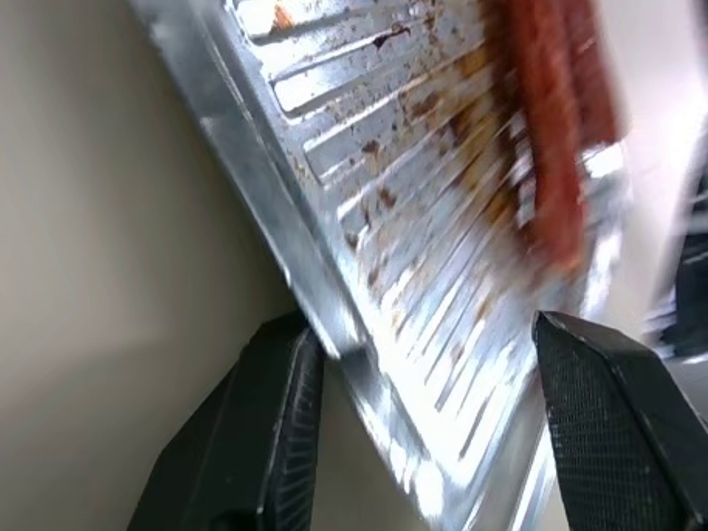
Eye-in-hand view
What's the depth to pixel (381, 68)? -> 127 millimeters
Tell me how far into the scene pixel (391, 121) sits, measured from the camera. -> 127 millimeters
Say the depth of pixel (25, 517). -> 68 millimeters
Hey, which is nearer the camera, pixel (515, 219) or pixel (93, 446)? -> pixel (93, 446)
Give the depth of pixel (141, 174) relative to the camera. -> 83 millimeters
